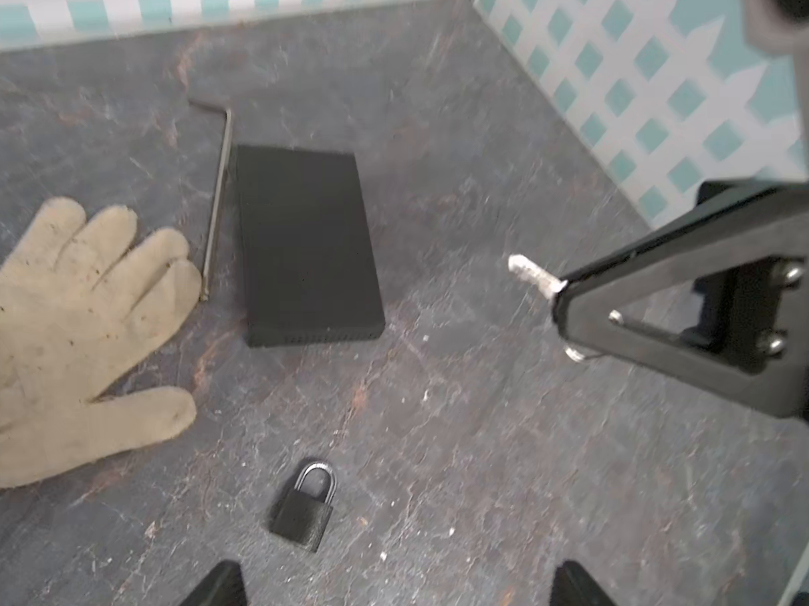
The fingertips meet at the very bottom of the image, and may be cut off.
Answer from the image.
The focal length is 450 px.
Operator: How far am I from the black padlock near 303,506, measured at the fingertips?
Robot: Around 20.8 cm to the black padlock near 303,506.
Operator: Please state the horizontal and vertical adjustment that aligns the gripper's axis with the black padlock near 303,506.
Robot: Move the gripper 5.5 cm left and 13.3 cm down.
